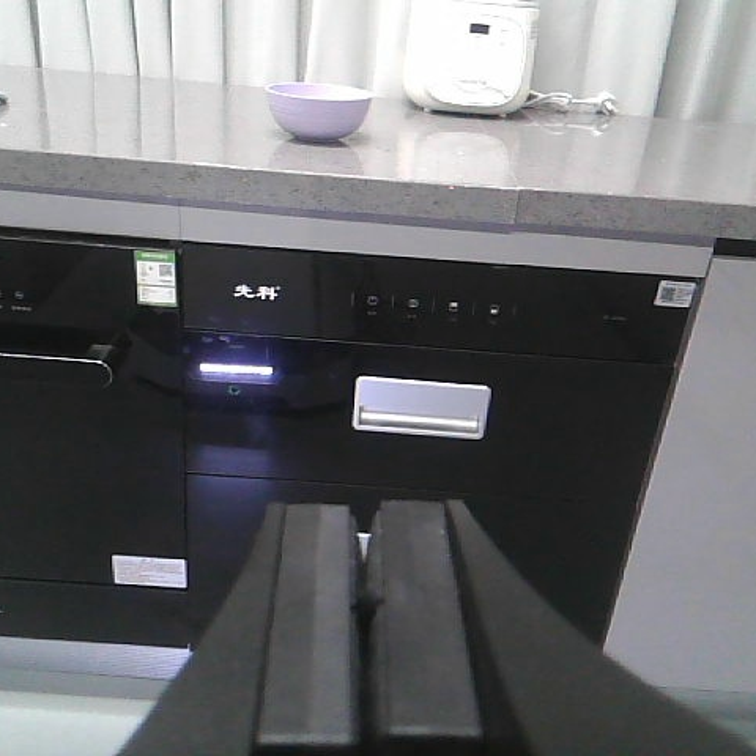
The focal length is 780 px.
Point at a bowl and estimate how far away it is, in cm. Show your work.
Location: (312, 111)
Edges: (271, 111), (366, 111)
Apparent size = 366 − 271 = 95 px
Actual size ≈ 11.5 cm
Distance = focal length × actual size ÷ apparent size = 780 × 11.5 ÷ 95 = 94.4 cm
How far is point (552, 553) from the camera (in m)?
1.049
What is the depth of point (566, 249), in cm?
87.0
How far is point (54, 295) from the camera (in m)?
0.898
